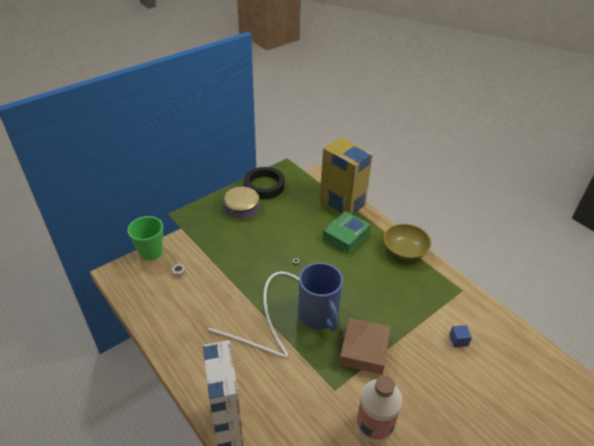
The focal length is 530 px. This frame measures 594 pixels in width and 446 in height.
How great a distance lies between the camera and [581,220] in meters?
2.286

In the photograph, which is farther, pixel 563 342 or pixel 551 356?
pixel 563 342

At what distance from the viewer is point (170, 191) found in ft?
5.166

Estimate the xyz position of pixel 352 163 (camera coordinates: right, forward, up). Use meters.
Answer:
(0.122, 1.176, 0.131)

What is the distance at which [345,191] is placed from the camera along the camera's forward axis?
1239mm

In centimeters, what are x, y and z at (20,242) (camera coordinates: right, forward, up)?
(-111.8, 215.0, -7.7)

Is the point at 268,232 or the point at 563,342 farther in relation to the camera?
the point at 563,342

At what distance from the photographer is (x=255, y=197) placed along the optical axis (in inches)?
50.12

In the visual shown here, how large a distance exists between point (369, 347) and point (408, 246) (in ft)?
1.026

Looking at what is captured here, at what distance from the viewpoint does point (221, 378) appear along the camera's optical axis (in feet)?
2.488

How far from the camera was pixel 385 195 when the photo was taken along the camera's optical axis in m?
2.412

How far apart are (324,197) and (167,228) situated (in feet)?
1.929

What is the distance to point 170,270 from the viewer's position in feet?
3.762

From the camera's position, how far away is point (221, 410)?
0.763 meters

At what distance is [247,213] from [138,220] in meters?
0.249

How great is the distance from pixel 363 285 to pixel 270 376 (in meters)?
0.287

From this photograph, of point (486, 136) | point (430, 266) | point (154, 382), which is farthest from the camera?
point (486, 136)
